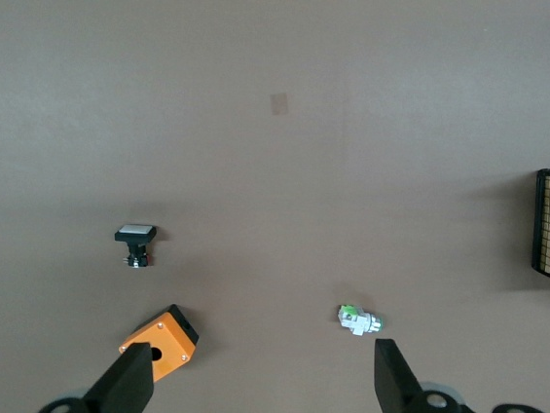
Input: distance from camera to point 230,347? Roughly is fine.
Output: 0.60 m
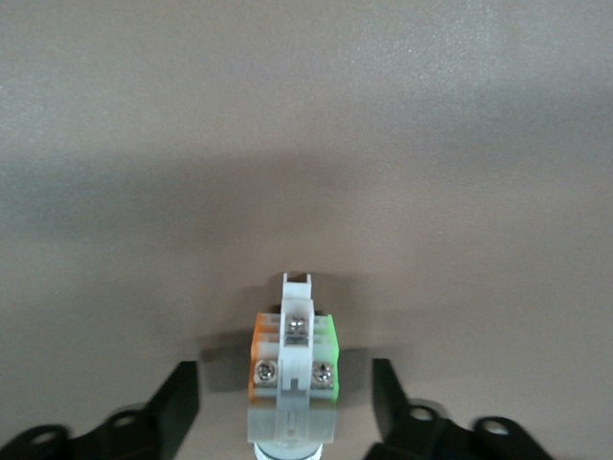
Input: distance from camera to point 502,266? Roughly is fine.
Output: 0.15 m
